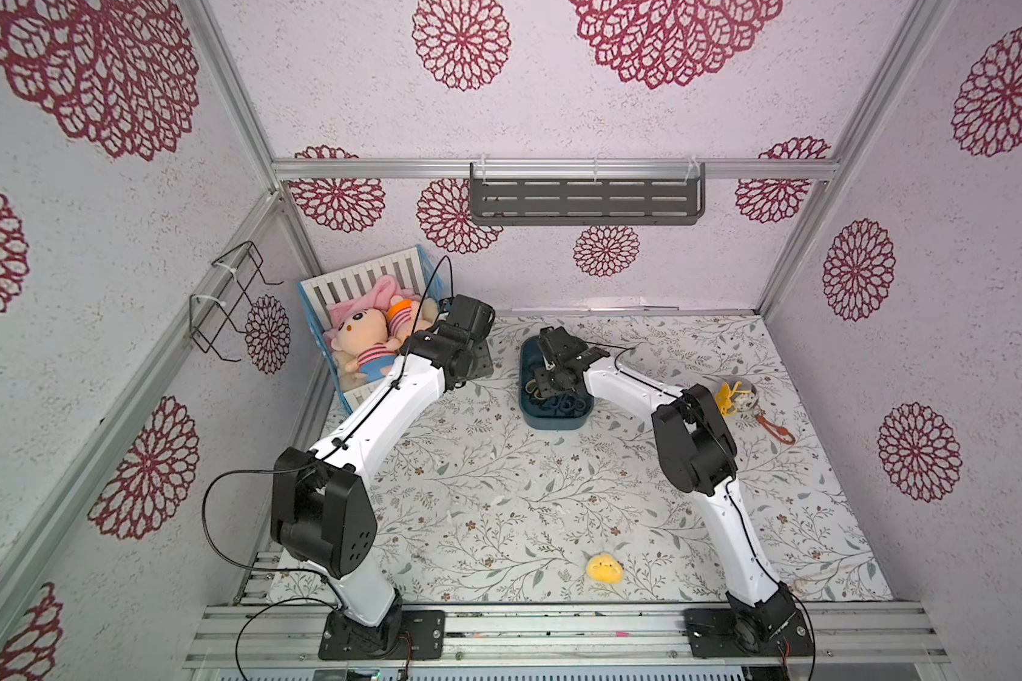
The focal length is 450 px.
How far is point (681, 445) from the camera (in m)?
0.605
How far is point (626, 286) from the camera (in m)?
1.249
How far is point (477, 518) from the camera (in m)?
0.884
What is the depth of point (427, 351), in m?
0.598
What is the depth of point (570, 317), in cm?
124.7
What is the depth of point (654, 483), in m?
0.930
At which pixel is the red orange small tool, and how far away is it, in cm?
(777, 431), 100.9 cm
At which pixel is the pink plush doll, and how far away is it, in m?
(357, 328), 0.985 m
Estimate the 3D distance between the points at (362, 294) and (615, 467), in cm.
71.8
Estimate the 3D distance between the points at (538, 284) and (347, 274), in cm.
48.4
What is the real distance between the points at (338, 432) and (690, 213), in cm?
80.8
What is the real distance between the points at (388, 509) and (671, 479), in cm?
55.7
